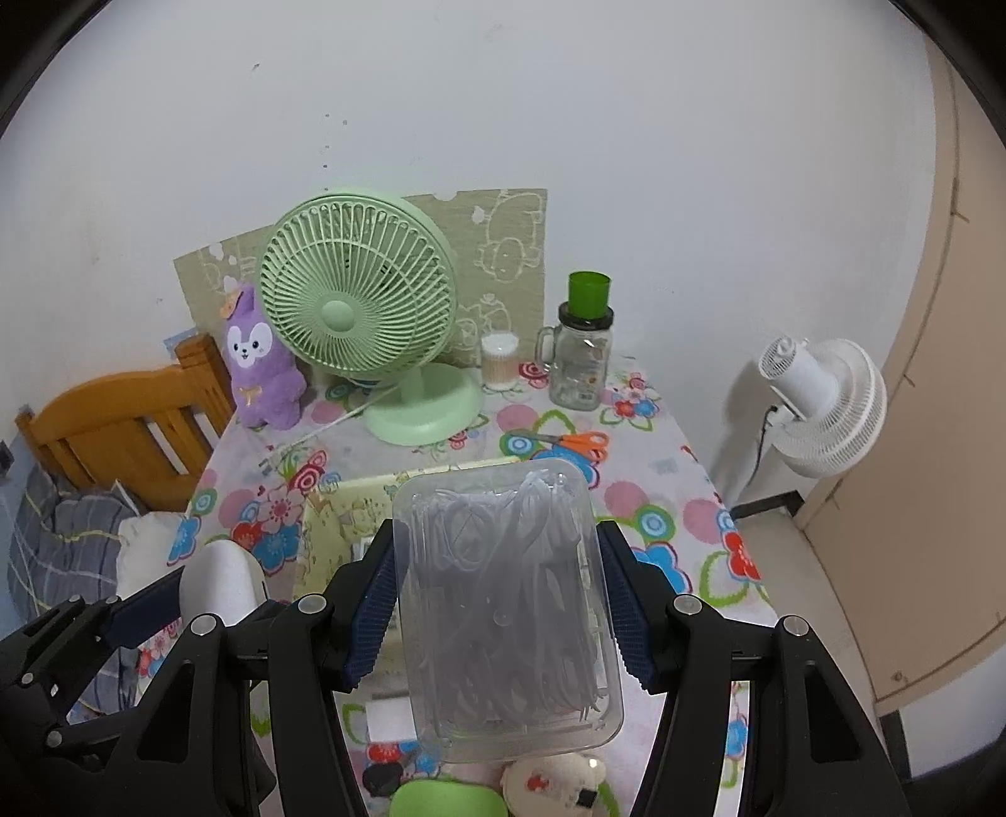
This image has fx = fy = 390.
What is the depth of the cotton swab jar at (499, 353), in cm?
58.5
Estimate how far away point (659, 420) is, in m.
0.52
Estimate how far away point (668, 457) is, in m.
0.47
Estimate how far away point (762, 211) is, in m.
0.48
